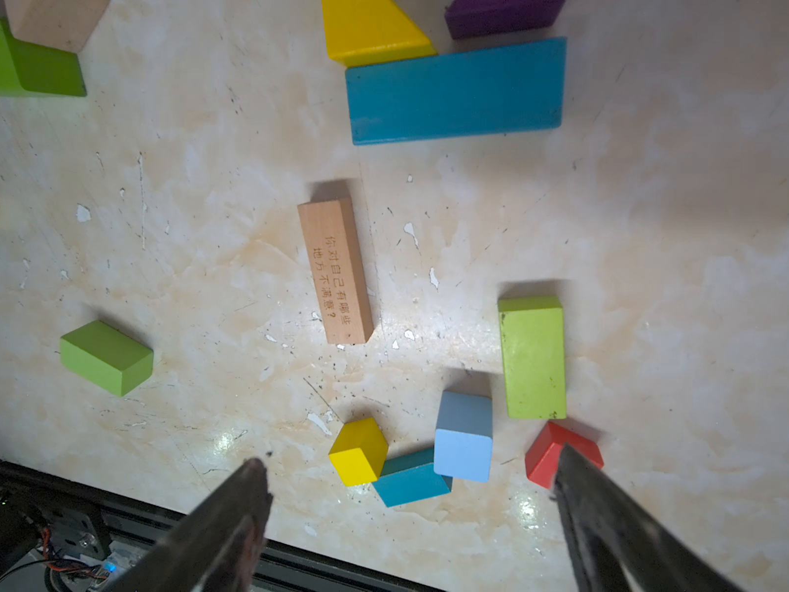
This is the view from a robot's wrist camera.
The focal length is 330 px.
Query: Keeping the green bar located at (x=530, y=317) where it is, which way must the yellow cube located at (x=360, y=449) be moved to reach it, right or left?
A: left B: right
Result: B
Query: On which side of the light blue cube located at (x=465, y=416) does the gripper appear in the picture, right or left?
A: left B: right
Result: A
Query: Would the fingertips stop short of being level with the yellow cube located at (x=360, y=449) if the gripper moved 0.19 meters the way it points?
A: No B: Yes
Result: A
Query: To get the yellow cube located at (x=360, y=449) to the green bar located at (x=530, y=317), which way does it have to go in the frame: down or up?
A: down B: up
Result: B
